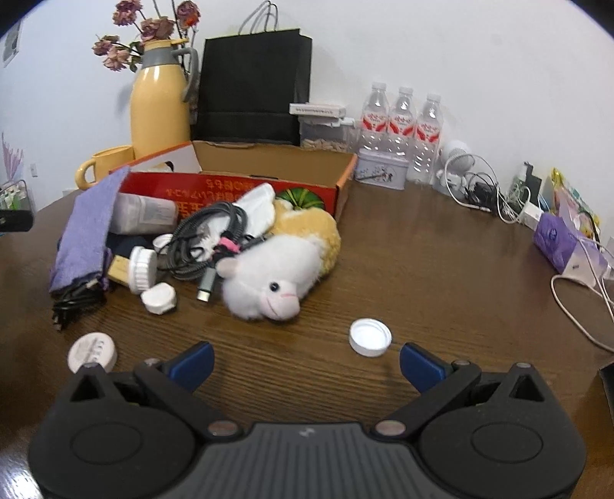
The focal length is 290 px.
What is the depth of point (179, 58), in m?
0.44
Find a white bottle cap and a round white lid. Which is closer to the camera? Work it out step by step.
White bottle cap: pixel (370, 338), depth ≈ 19.6 cm
Round white lid: pixel (92, 351), depth ≈ 15.4 cm
Depths: 15.4 < 19.6
Closer: round white lid
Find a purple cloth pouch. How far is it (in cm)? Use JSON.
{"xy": [86, 230], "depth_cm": 22.2}
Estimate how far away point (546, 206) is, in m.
0.52
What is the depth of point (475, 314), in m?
0.24
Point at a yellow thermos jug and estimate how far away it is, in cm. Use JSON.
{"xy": [159, 104], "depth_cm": 44.4}
